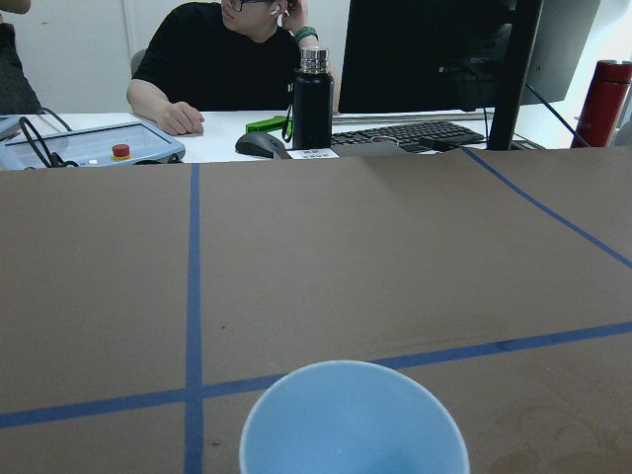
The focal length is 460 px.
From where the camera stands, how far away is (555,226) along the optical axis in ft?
1.61

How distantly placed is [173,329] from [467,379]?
202mm

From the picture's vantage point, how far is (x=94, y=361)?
292mm

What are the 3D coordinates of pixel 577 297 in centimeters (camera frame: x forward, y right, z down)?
(37.7, 21.6, 5.2)

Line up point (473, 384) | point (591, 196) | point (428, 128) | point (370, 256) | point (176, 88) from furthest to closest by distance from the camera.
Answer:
point (176, 88) > point (428, 128) > point (591, 196) > point (370, 256) > point (473, 384)

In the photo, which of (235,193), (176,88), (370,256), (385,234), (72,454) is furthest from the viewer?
(176,88)

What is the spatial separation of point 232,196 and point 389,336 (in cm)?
27.3

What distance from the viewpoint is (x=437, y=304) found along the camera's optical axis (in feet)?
1.18

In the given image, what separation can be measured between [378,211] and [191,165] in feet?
0.86

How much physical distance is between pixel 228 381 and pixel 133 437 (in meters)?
0.06

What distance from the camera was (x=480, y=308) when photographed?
359mm

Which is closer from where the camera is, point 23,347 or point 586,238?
point 23,347

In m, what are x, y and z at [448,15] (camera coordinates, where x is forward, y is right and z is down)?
(0.709, 0.207, -0.343)

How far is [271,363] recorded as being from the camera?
0.977 feet

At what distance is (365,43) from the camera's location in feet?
2.29

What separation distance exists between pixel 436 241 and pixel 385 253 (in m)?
0.06

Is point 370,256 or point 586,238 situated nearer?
point 370,256

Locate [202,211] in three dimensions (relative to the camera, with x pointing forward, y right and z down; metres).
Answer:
(0.485, -0.121, -0.025)

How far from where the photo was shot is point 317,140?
78.1 cm

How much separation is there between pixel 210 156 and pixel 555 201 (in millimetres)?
608

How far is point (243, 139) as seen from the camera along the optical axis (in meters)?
0.91

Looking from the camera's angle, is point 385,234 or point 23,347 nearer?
point 23,347

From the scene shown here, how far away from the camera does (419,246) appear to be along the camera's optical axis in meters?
0.44
